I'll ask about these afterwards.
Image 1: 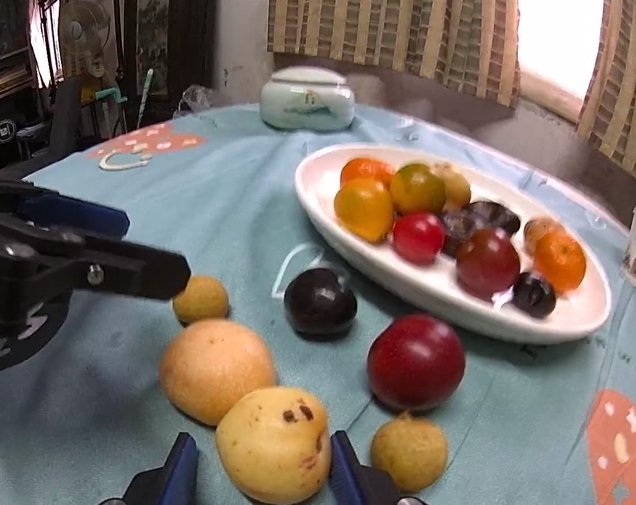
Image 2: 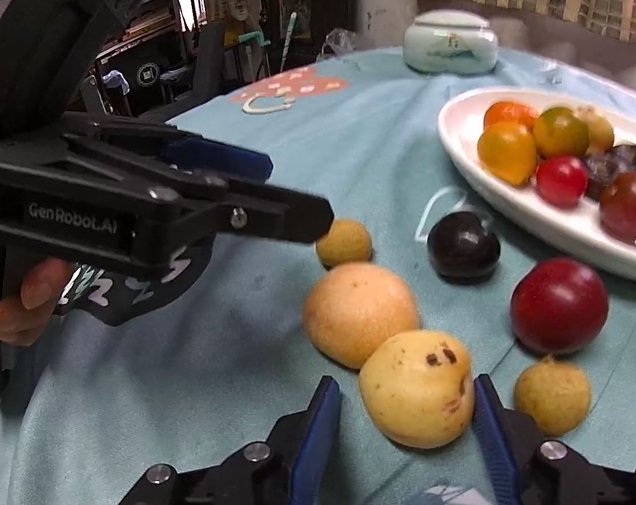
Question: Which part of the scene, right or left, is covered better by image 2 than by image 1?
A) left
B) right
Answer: A)

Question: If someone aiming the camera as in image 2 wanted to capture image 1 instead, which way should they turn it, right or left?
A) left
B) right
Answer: B)

